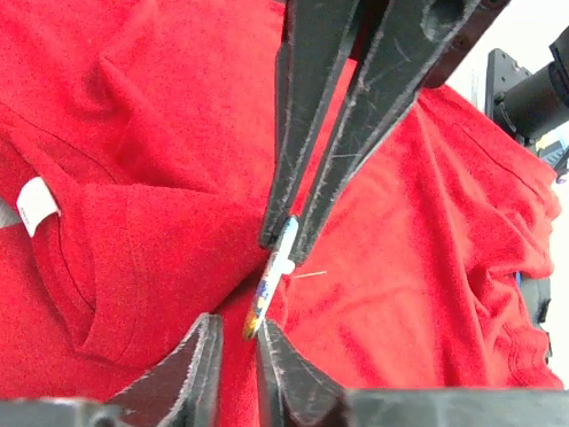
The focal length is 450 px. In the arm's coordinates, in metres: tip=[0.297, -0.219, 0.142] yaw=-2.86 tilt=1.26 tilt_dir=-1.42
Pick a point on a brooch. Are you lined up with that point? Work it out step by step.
Brooch: at (270, 280)
Where the gripper would land if lowered vertically: (237, 326)
Offset right in the picture: about 0.002 m
Offset up in the picture: about 0.009 m
Picture right, in the arm's axes = (cos(yaw), sin(yaw)) = (cos(-2.86), sin(-2.86)) = (-0.961, -0.278)
Picture up, in the arm's axes = (-sin(yaw), cos(yaw)) = (0.278, -0.961)
Move = offset right * picture right + offset up * picture up = 0.002 * (-0.961, -0.278) + 0.009 * (0.278, -0.961) = (0.001, -0.009) m
Goal = tip + move = (0.297, -0.219) + (0.001, -0.009) = (0.298, -0.228) m
Length of the move = sqrt(0.001^2 + (-0.009)^2) = 0.009 m
Lined up (within 0.02 m)? 0.009 < 0.02, so yes
